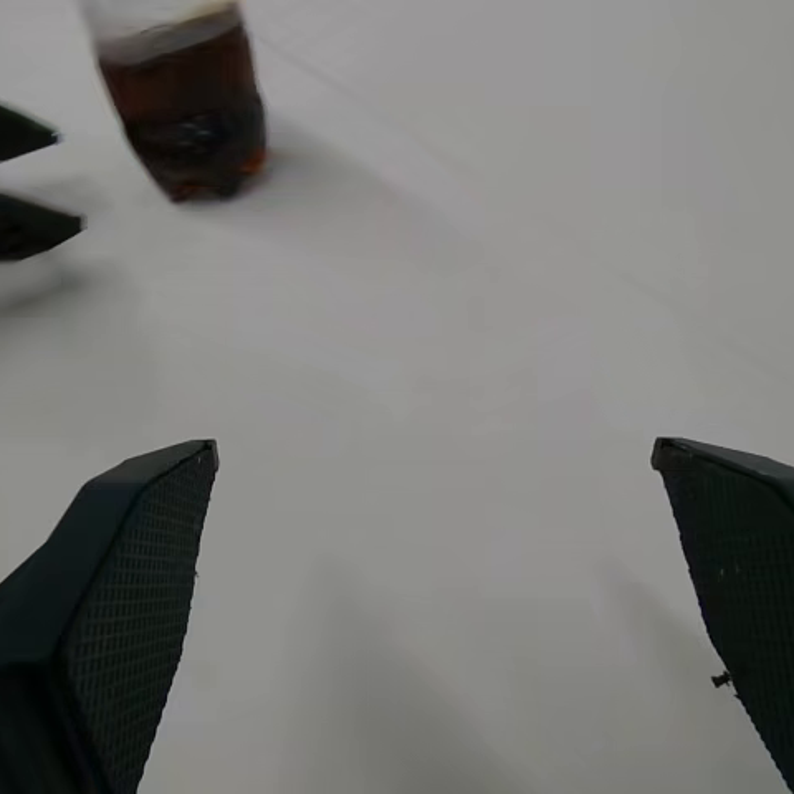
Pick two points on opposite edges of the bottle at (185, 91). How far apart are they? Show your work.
Real span ~ 6.5 cm
Endpoints: (115, 106), (253, 77)
Span in pixels = sqrt((253 - 115)**2 + (106 - 77)**2) = 141 px
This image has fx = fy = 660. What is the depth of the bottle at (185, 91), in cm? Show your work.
Depth = focal length * real span / span in pixels = 660 * 6.5 / 141 = 30.4 cm
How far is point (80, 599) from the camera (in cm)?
6.0
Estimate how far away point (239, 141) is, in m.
0.316
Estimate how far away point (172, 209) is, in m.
0.345
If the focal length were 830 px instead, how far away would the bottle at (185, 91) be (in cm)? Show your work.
Depth = focal length * real span / span in pixels = 830 * 6.5 / 141 = 38.3 cm
